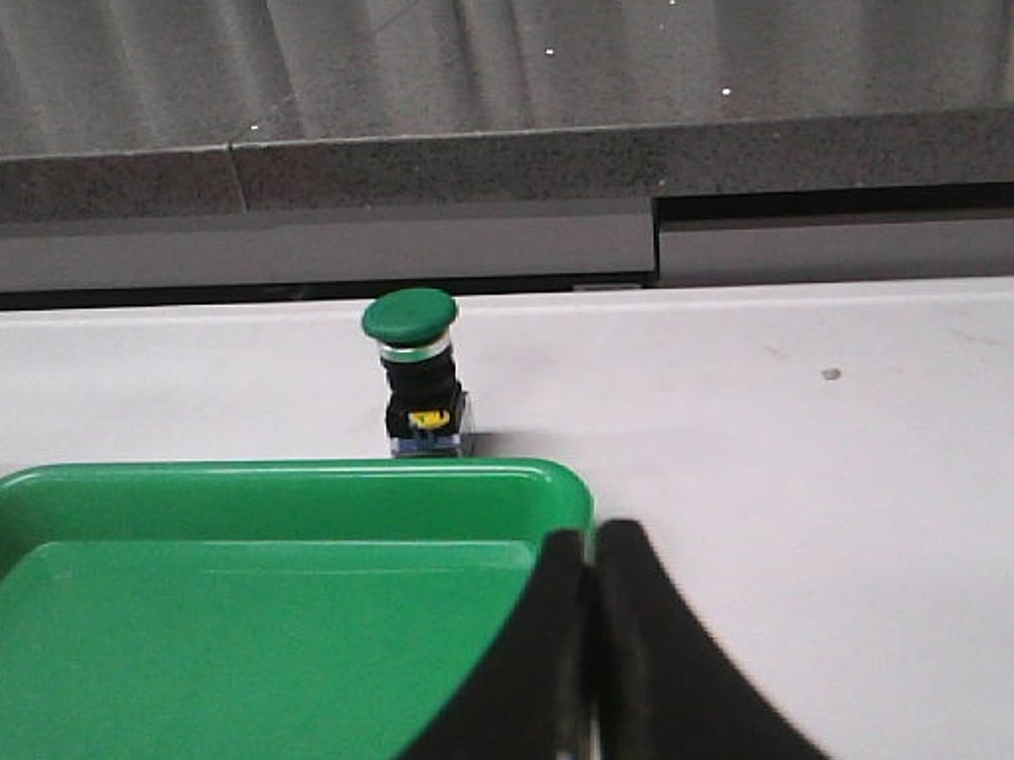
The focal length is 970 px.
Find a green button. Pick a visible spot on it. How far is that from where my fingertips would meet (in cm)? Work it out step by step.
Where the fingertips would meet: at (608, 600), depth: about 11.7 cm
Green button: at (406, 317), depth: about 38.6 cm
Forward = object depth - fingertip depth = 38.6 - 11.7 = 26.9 cm
Right of the fingertips: about -7.3 cm
Down from the fingertips: about -3.8 cm
Straight-line distance = sqrt(forward^2 + right^2 + down^2) = sqrt(26.9^2 + (-7.3)^2 + (-3.8)^2) = 28.1 cm
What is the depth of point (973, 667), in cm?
31.3
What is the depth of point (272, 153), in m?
0.53
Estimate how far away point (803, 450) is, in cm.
41.6
